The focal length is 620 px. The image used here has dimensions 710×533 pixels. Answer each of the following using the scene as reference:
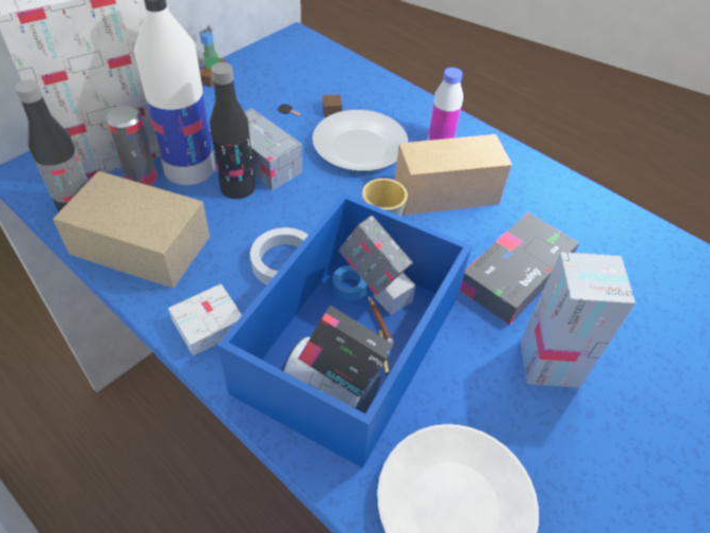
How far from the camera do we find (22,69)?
2.878 feet

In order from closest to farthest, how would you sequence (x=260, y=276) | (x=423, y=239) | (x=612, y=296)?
1. (x=612, y=296)
2. (x=423, y=239)
3. (x=260, y=276)

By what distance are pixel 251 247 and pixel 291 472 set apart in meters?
0.349

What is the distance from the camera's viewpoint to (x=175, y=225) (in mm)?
889

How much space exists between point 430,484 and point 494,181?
506 millimetres

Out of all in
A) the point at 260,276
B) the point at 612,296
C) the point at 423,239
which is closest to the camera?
the point at 612,296

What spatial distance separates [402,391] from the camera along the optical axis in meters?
0.791

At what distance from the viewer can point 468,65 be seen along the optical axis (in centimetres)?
272.7

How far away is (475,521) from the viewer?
28.10 inches

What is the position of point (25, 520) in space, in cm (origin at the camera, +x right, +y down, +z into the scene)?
(-72.1, 55.7, 134.2)

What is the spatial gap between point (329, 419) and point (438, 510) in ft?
0.556

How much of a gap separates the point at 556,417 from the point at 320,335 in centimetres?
34.5

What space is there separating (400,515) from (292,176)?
0.599 metres

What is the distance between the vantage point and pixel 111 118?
0.952 meters

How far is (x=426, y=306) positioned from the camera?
91.1 centimetres

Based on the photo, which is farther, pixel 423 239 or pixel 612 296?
pixel 423 239

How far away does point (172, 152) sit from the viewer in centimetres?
100.6

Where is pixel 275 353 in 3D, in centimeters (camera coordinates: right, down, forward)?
(-11.0, 12.0, 84.7)

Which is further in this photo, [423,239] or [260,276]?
[260,276]

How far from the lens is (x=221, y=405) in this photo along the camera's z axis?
79.7cm

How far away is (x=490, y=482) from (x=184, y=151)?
681mm

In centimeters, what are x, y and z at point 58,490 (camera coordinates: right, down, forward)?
(-70.6, 53.3, 146.2)
